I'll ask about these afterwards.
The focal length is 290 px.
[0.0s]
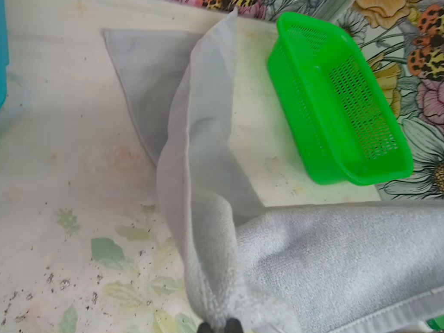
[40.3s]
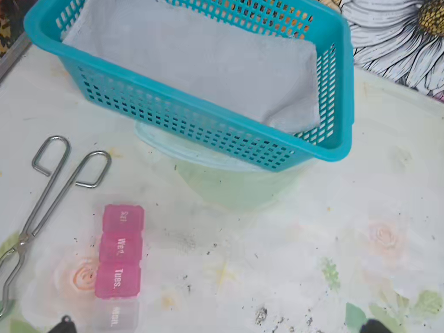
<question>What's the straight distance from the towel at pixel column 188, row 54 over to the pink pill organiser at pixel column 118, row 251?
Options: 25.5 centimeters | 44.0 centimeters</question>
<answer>25.5 centimeters</answer>
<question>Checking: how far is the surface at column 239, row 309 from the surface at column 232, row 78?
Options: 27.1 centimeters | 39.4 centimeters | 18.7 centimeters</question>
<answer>27.1 centimeters</answer>
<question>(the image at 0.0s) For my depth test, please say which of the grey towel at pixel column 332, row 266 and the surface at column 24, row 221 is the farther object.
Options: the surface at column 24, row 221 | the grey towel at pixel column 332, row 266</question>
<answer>the surface at column 24, row 221</answer>
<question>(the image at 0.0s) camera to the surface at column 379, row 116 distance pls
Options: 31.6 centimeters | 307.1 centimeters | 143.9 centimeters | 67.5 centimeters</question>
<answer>67.5 centimeters</answer>
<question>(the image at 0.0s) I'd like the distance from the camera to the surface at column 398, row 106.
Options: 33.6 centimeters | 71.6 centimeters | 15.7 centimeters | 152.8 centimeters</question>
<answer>71.6 centimeters</answer>
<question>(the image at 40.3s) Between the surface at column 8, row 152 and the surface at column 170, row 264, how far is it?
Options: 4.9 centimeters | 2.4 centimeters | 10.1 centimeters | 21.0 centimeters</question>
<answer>21.0 centimeters</answer>
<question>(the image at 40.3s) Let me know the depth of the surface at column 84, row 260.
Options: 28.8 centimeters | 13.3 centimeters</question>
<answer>28.8 centimeters</answer>
